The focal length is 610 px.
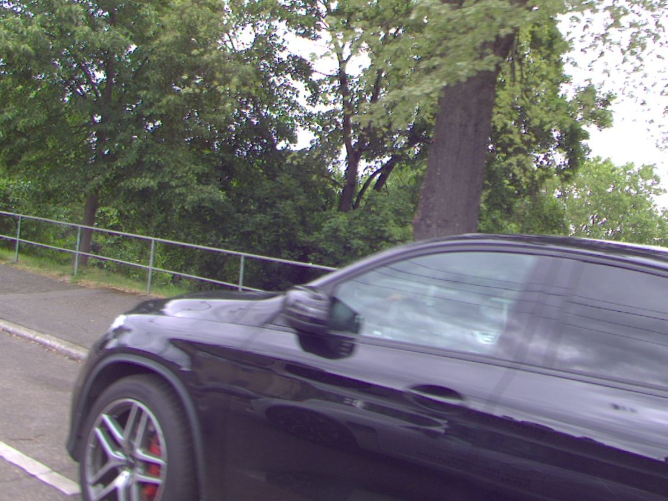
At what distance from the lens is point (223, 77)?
1094 centimetres

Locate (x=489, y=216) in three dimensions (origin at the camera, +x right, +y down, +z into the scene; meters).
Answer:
(4.78, -0.99, 18.43)

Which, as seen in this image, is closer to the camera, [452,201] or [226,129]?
[452,201]

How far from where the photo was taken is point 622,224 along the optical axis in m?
42.9

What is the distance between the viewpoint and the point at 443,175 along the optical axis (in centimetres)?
736

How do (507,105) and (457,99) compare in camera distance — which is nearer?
(457,99)

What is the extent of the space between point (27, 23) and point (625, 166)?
4443 cm

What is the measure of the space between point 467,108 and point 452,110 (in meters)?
0.19

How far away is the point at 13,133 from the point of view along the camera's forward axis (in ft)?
34.9

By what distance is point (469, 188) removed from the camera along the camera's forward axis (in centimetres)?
738

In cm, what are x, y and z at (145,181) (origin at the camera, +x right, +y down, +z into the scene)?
(-326, -117, 1116)

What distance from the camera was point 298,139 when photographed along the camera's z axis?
2014cm

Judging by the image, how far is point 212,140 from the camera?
15487 mm

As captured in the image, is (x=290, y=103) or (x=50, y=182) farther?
(x=290, y=103)

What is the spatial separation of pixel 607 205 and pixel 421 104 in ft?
131

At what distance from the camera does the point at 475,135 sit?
7367mm

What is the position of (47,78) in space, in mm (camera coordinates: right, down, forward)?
(-4498, -2644, 10237)

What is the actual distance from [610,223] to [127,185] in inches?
1521

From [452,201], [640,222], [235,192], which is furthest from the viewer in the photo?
[640,222]

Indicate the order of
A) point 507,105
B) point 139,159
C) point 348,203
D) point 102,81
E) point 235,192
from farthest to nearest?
point 348,203
point 235,192
point 102,81
point 139,159
point 507,105

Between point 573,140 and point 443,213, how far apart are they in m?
10.9

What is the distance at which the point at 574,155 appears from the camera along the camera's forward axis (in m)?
17.2

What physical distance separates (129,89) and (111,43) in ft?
2.89
